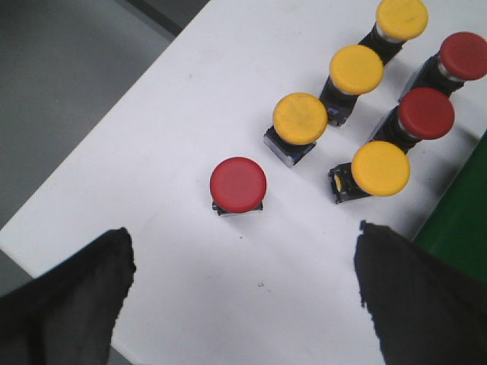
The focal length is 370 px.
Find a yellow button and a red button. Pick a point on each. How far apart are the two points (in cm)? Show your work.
Yellow button: pixel (379, 163), depth ~ 25.4 cm
Red button: pixel (237, 180), depth ~ 25.1 cm
Offset across the image ~ 9.6 cm
Depth offset = 25.4 - 25.1 = 0.3 cm
Distance = sqrt(offset across the image**2 + depth offset**2) = sqrt(9.6**2 + 0.3**2) = 9.6 cm
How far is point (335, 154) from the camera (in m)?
0.333
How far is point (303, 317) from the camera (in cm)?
30.3
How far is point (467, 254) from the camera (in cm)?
24.7
